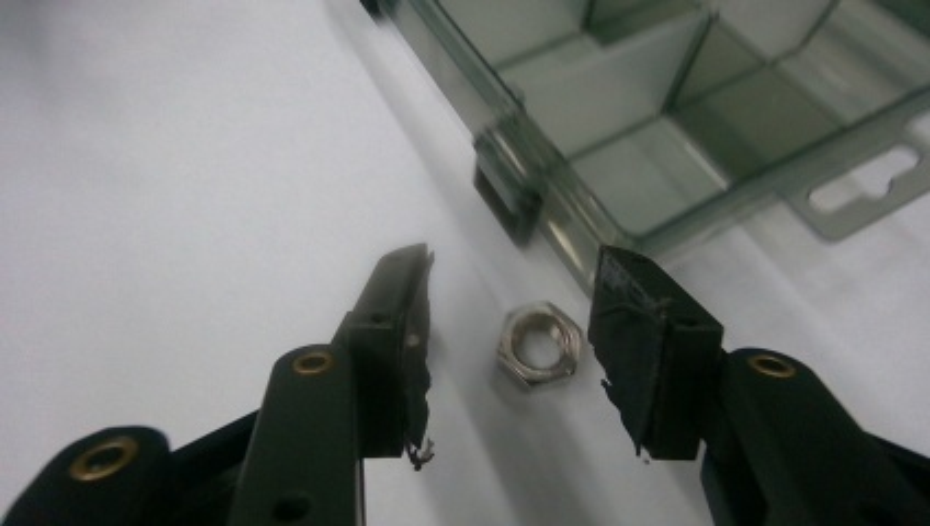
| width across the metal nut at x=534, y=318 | 2 centimetres |
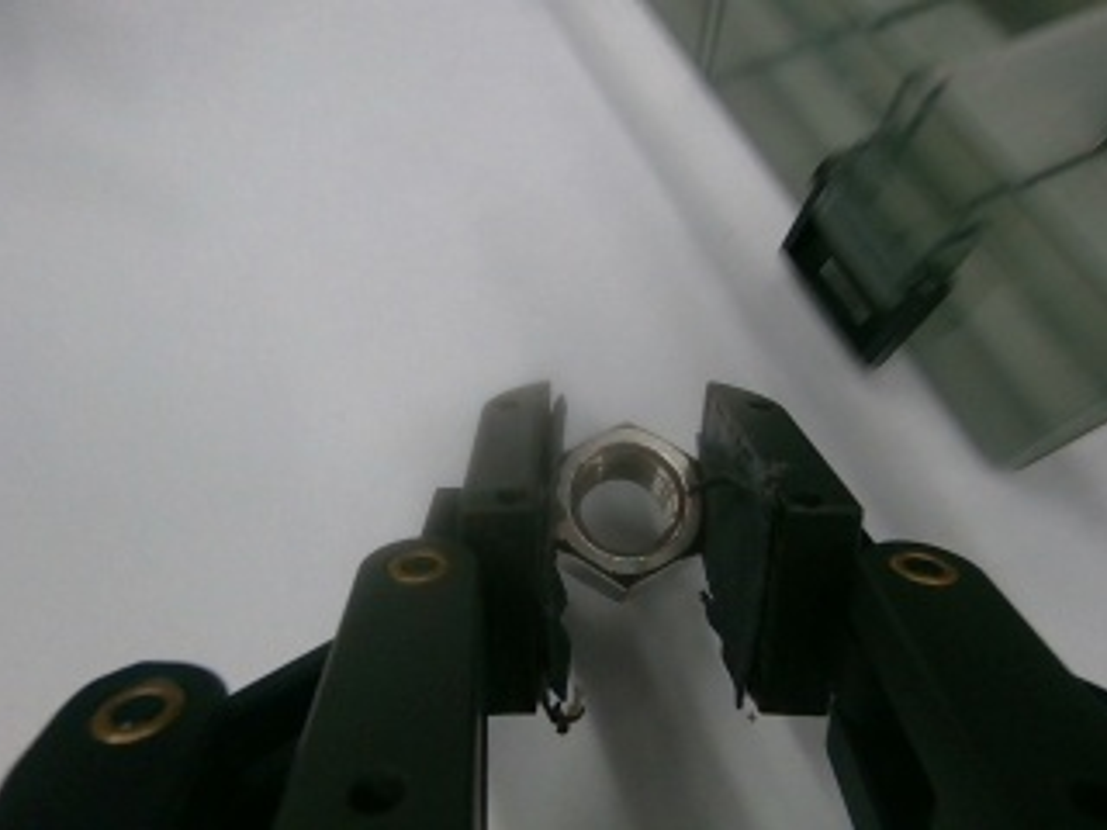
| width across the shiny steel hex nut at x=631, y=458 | 2 centimetres |
